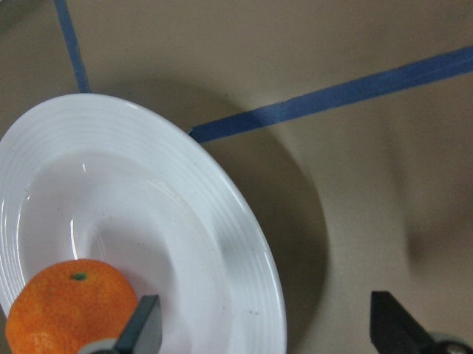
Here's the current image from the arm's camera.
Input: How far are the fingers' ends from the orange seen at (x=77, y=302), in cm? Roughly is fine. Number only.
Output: 10
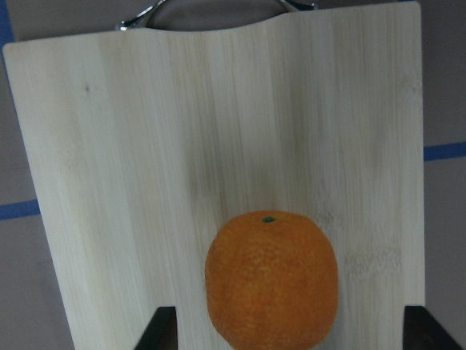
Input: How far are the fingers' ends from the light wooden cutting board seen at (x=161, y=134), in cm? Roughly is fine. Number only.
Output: 13
